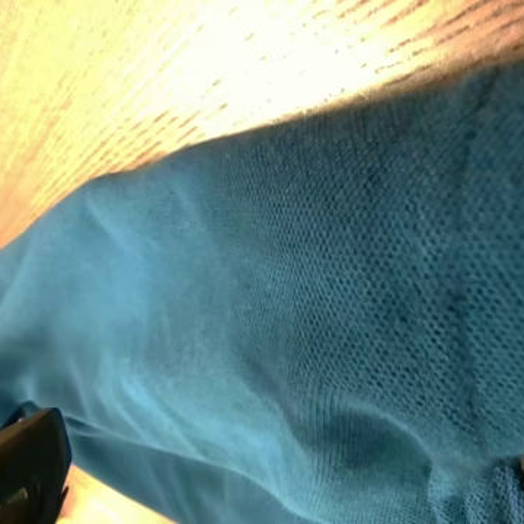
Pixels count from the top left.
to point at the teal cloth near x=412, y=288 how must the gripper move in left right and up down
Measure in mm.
right: 19mm, up: 31mm

